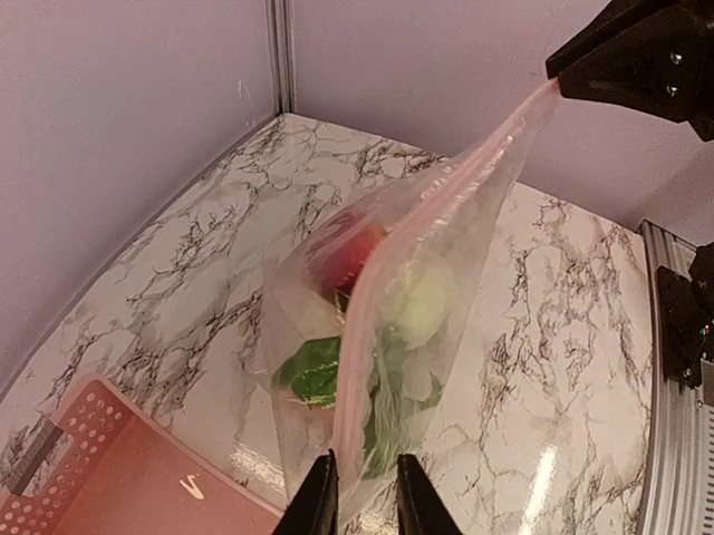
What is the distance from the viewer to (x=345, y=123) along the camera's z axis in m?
0.693

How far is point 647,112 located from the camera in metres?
0.150

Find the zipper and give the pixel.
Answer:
(446,201)

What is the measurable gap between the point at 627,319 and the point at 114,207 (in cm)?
71.2

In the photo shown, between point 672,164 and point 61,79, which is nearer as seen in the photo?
point 61,79

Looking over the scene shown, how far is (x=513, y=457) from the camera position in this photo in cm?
31.2

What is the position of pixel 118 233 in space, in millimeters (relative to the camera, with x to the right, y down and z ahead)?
(-350, -59, 458)

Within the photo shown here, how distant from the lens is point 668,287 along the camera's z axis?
43.6 cm

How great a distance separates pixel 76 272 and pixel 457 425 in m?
0.503

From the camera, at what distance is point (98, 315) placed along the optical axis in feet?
1.262

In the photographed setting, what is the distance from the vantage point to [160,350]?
0.364 m

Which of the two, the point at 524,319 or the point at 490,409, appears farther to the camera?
the point at 524,319

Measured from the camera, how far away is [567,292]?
437mm

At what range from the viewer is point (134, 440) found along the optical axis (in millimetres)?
298

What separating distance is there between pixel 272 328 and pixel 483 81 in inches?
18.90

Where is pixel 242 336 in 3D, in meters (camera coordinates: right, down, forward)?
(-0.129, 0.065, 0.384)

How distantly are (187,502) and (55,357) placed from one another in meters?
0.251

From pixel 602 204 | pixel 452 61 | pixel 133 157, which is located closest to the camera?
pixel 133 157
